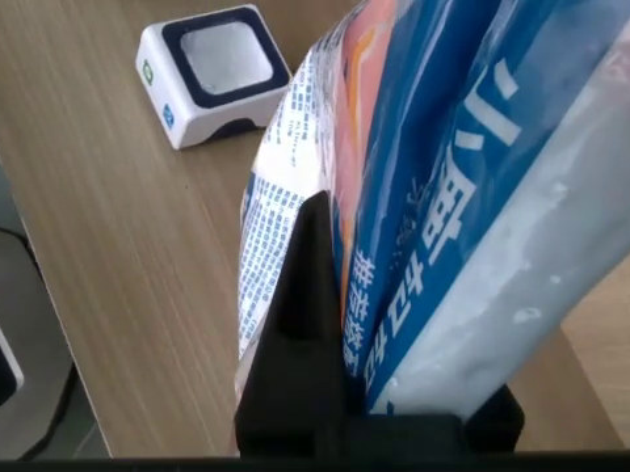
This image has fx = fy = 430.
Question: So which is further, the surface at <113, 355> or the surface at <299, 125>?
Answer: The surface at <113, 355>.

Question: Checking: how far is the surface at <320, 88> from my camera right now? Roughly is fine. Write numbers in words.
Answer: Eleven centimetres.

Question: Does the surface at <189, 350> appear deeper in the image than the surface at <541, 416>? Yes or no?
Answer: No.

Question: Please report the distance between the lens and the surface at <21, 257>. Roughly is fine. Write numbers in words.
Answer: Eighty-four centimetres.

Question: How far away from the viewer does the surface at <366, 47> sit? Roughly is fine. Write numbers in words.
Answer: Eight centimetres.

